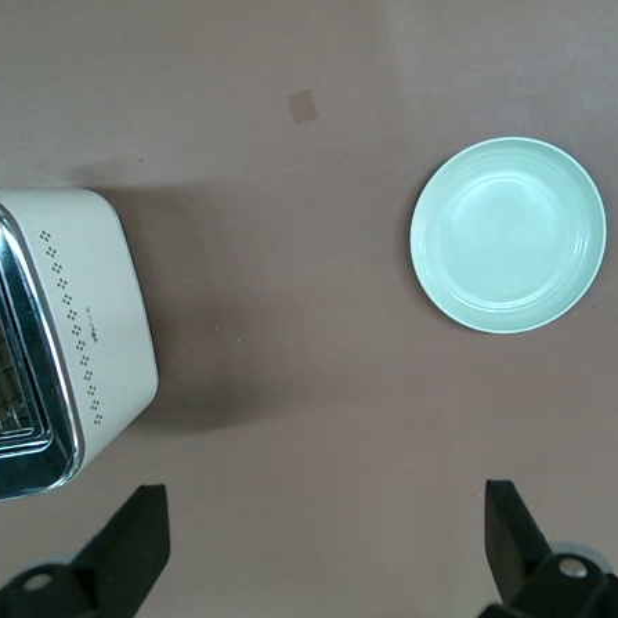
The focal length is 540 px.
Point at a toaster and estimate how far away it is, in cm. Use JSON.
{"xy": [38, 368], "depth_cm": 41.1}
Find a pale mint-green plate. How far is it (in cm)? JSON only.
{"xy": [508, 223], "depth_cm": 56.2}
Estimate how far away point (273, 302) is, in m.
0.587
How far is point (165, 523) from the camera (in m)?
0.150
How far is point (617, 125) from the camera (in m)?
0.547
